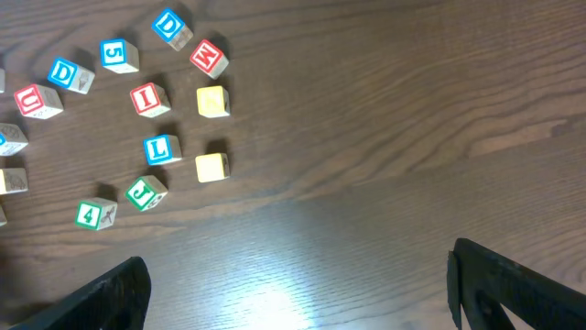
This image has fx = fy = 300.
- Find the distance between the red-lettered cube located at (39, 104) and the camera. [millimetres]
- ~353 millimetres
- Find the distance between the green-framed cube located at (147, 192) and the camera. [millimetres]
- ~350 millimetres
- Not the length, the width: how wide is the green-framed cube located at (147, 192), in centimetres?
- ~3.8 centimetres
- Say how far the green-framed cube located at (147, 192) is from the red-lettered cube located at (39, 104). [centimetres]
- ~16.9 centimetres
